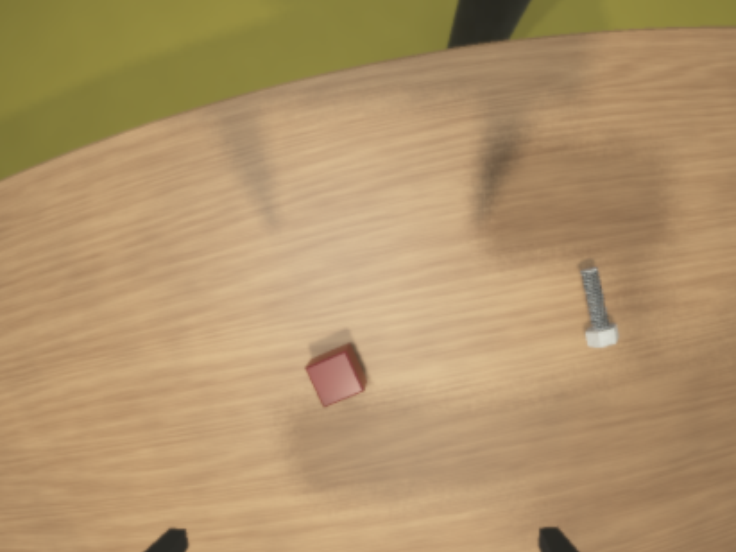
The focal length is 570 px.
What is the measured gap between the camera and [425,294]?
0.956 ft

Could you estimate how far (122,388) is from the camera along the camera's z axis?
30.5 cm

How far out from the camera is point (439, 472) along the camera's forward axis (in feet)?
0.977

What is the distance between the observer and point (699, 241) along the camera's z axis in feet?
0.919

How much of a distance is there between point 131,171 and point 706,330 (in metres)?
0.332

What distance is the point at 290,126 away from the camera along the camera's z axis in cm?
29.0

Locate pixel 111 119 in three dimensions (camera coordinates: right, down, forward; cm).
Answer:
(-51.9, -32.8, 106.7)

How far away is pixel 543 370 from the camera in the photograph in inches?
11.43

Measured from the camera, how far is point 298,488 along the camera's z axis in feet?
0.995

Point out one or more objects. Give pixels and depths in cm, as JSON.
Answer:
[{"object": "bolt", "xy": [597, 312], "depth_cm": 27.6}, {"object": "cube", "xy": [335, 375], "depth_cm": 27.4}]

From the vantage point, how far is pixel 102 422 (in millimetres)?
308

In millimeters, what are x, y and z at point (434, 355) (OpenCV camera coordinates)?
(34, 41, 293)
